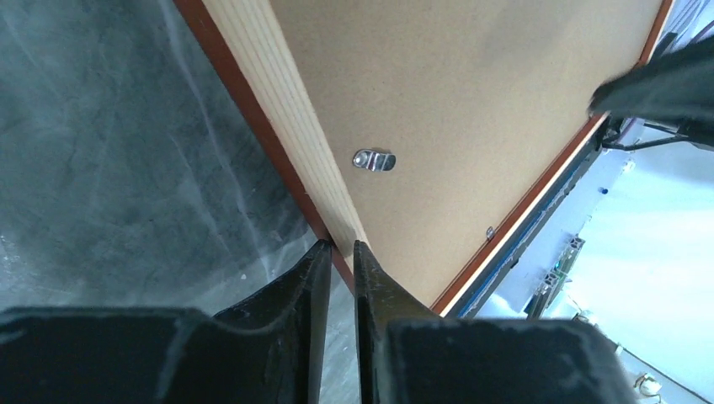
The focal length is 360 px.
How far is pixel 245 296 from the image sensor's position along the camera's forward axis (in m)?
0.149

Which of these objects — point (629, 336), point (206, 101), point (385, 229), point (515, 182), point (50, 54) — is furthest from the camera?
point (629, 336)

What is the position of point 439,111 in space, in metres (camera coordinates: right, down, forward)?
(0.039, -0.043, 0.170)

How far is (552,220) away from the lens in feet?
1.809

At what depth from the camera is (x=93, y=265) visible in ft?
0.326

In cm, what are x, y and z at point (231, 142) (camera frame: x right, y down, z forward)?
(-3.9, -1.9, 11.2)

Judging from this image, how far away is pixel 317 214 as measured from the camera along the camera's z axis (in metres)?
0.136

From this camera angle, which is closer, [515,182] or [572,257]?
[515,182]

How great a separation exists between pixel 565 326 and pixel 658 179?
1.388 m

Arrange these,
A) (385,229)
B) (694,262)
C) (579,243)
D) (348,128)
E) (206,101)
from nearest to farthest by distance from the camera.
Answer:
(206,101) < (348,128) < (385,229) < (579,243) < (694,262)

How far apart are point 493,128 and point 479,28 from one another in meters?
0.071

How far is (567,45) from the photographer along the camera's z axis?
233mm

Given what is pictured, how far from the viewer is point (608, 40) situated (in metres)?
0.282

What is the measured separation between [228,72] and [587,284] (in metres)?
2.275

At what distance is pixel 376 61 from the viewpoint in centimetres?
12.9

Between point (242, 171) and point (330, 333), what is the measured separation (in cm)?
13.3

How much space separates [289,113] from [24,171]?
0.202 ft

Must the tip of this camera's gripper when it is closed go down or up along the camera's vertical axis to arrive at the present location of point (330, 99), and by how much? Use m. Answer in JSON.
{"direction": "up", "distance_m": 0.053}

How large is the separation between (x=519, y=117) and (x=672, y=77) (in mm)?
147

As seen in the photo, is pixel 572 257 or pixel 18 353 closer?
pixel 18 353

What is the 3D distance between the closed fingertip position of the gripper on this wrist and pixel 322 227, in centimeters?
1.2

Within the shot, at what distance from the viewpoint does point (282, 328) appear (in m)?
0.062

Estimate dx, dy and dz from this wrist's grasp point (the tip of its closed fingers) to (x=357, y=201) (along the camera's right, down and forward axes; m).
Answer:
(0.007, -0.019, 0.012)

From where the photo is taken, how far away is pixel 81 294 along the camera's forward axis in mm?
101

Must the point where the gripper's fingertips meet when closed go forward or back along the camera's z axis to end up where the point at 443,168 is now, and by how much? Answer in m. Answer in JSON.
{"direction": "forward", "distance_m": 0.049}

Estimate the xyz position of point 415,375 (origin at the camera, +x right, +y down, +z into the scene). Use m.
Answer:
(0.005, 0.014, 0.031)

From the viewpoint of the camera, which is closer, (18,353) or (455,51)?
(18,353)
